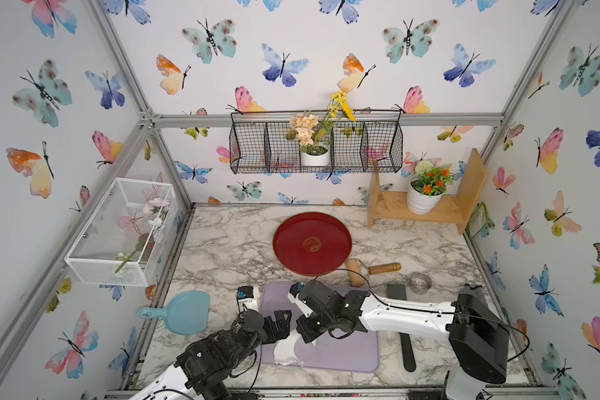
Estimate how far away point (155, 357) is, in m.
0.839
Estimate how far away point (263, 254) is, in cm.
108.1
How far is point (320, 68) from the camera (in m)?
0.865
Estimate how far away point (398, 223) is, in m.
1.169
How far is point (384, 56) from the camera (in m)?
0.836
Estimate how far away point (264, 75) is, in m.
0.874
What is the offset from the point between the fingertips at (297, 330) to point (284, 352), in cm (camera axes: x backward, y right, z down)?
-2.2, -3.9, 7.3
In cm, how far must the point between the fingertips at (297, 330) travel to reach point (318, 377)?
14.4
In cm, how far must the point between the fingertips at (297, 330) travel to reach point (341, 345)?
15.0
